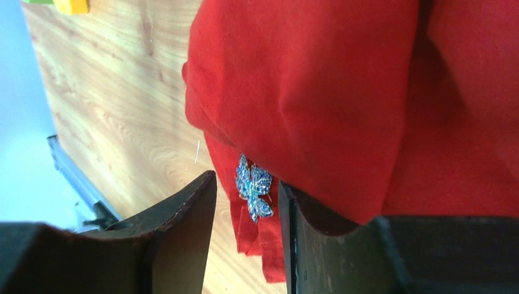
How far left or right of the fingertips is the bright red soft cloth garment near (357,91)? Lining my fingers up with the bright red soft cloth garment near (357,91) takes a sideways move of 36 millimetres right.
